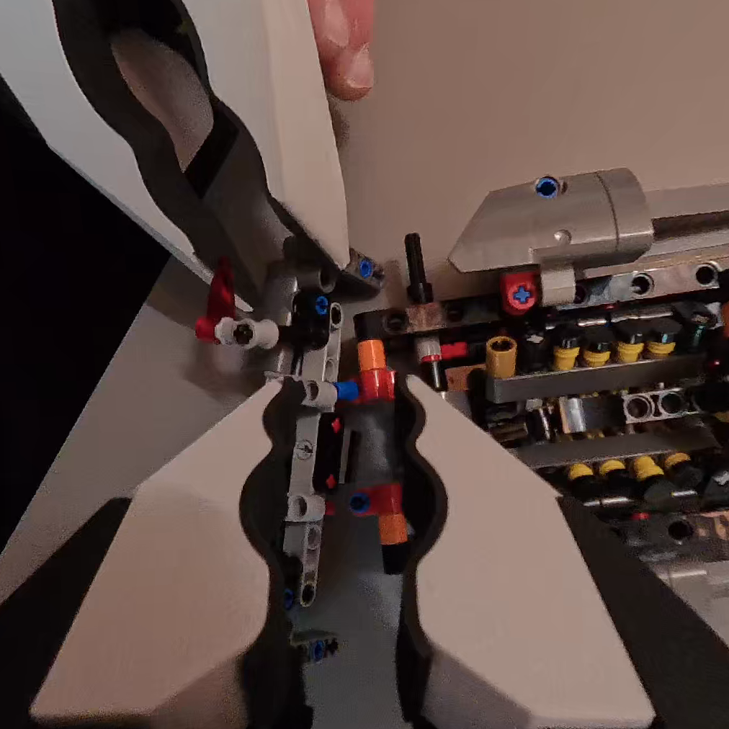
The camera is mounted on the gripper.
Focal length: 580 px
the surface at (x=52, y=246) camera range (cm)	29.9
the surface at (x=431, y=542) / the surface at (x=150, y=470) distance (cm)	13.0
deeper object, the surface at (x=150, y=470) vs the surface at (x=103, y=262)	surface at (x=103, y=262)
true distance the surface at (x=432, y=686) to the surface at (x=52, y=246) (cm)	30.2
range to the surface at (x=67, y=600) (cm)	7.0
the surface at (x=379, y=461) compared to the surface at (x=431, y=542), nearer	surface at (x=431, y=542)
